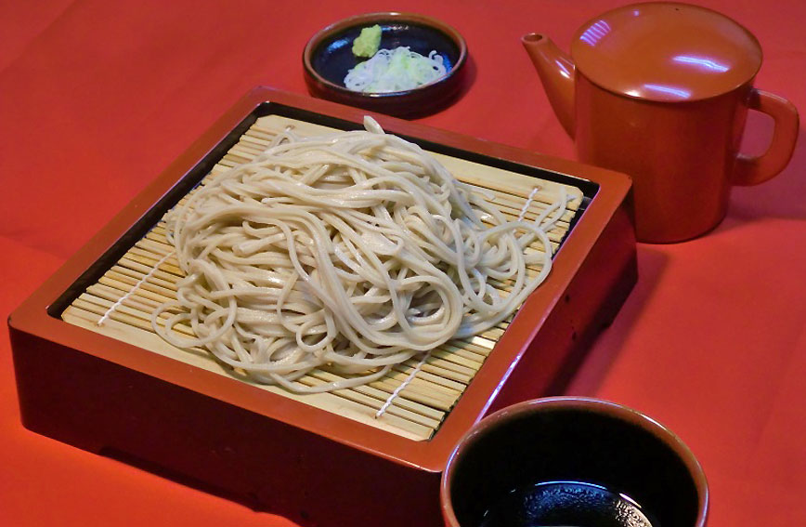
How far away does the teapot spout located at x=553, y=75 sit from the point where this was shot?
Approx. 28.9 inches
Quick one: depth of the black ceramic bowl located at x=394, y=33?
Approx. 33.6 inches
How far is the bamboo mat located at x=370, y=401 from where the picture was taken?
Approx. 23.6 inches
distance from camera to the spot at pixel x=427, y=438?
Approx. 22.8 inches
From where the camera stands, is the spot at pixel x=127, y=151 or the spot at pixel x=292, y=243 closer?
The spot at pixel x=292, y=243
Can you tell how far the spot at pixel x=639, y=276 is from the camera?
Approx. 28.0 inches
